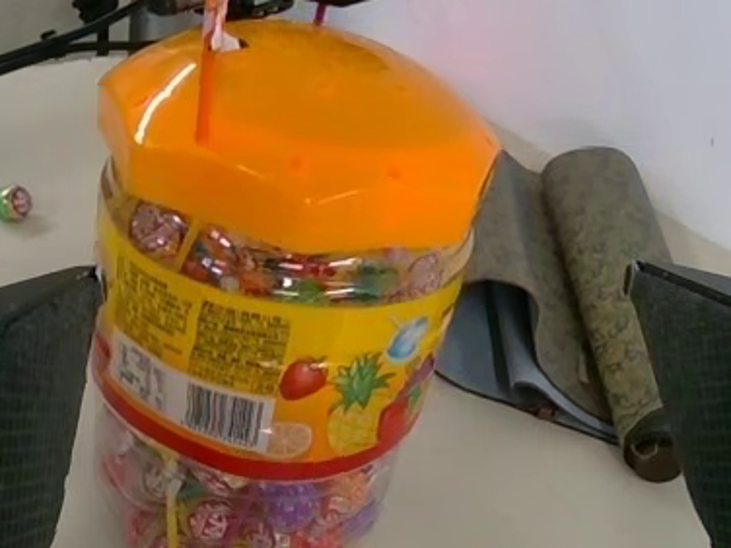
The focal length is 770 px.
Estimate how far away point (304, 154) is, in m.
0.233
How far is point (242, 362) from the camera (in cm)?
25.2
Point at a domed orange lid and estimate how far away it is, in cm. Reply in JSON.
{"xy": [341, 148], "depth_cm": 23.7}
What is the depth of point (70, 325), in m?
0.091
